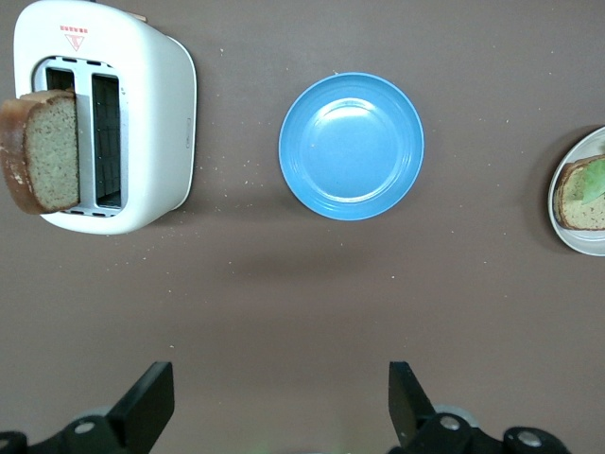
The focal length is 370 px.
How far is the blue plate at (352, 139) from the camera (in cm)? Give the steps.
Physical span: about 19.6 cm
Edges: (351, 73), (351, 219)
Apparent span = 219 - 73 = 146 px
Depth = focal length * physical span / apparent span = 370 * 19.6 / 146 = 49.7 cm
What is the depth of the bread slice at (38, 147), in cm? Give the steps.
Physical span: about 10.4 cm
Edges: (36, 91), (41, 212)
Apparent span = sqrt((41 - 36)^2 + (212 - 91)^2) = 121 px
Depth = focal length * physical span / apparent span = 370 * 10.4 / 121 = 31.8 cm
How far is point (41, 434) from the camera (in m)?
0.65
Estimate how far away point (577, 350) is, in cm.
62.8
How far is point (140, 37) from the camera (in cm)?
33.9
